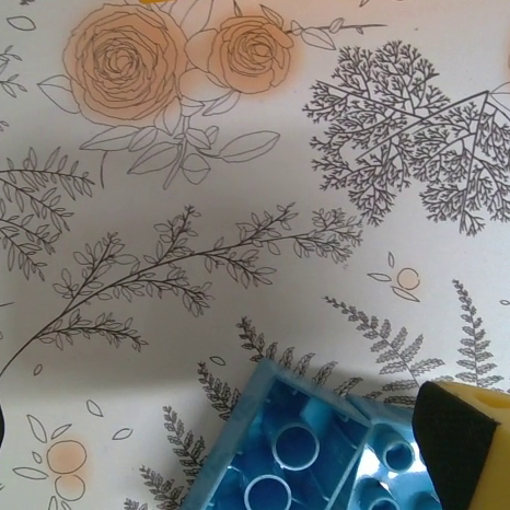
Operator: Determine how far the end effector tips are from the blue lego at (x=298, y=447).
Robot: 1.6 in.
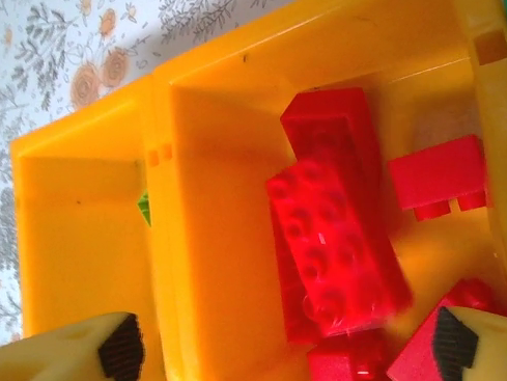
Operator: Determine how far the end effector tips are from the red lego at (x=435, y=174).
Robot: 3.3 in.
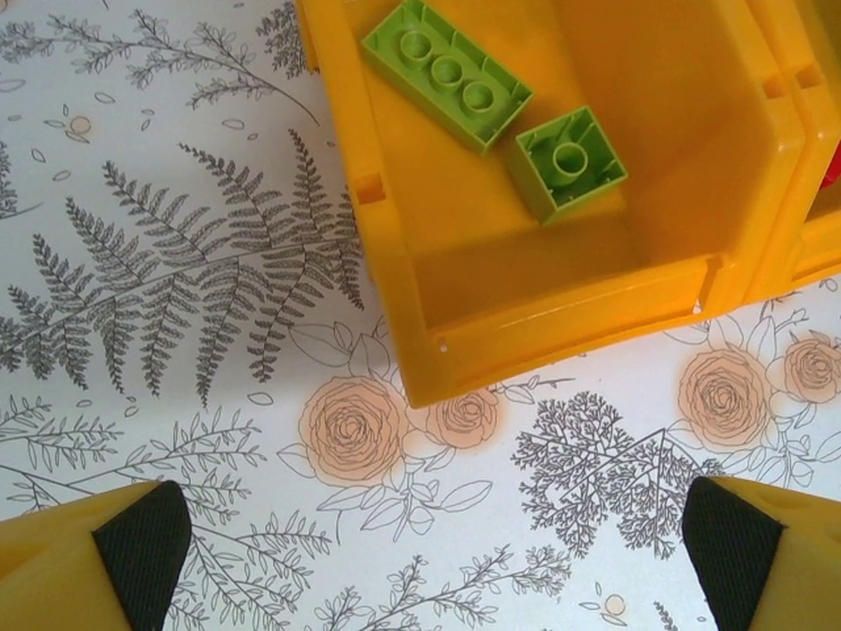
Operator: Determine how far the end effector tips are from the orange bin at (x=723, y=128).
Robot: 5.4 in.
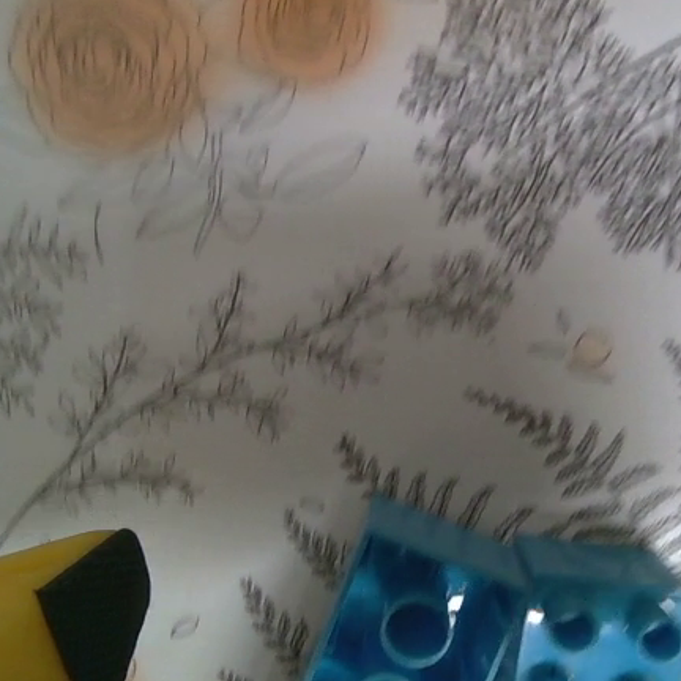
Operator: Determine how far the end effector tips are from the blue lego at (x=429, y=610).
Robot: 1.0 in.
